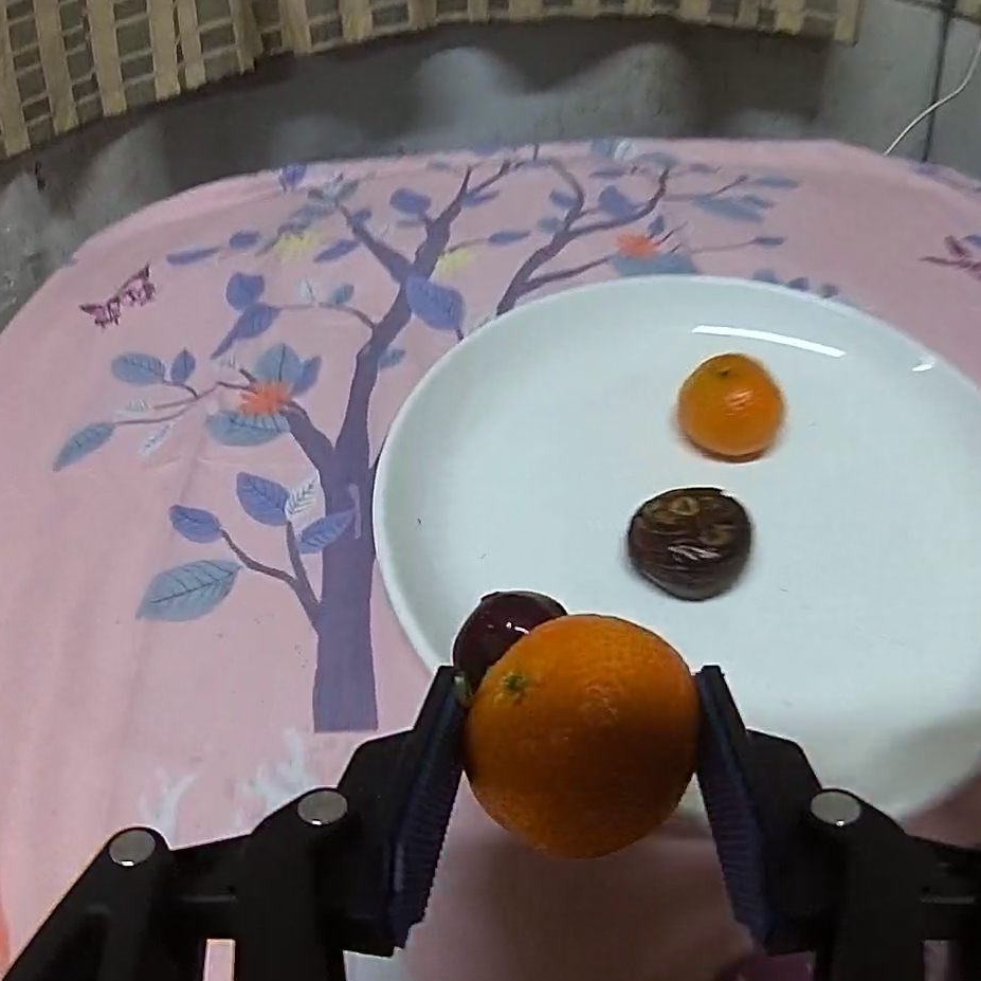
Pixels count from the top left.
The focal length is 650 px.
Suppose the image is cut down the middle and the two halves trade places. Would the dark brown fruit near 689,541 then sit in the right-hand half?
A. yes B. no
B. no
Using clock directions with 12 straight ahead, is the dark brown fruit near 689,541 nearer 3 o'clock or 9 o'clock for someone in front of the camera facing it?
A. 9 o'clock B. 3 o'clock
A. 9 o'clock
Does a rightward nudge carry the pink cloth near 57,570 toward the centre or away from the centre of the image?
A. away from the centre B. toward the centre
B. toward the centre
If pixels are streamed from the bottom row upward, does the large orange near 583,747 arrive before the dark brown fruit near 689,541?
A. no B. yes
B. yes
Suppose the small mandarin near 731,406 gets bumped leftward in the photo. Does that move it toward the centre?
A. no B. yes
B. yes
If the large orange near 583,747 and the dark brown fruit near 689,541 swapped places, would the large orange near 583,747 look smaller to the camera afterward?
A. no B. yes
B. yes
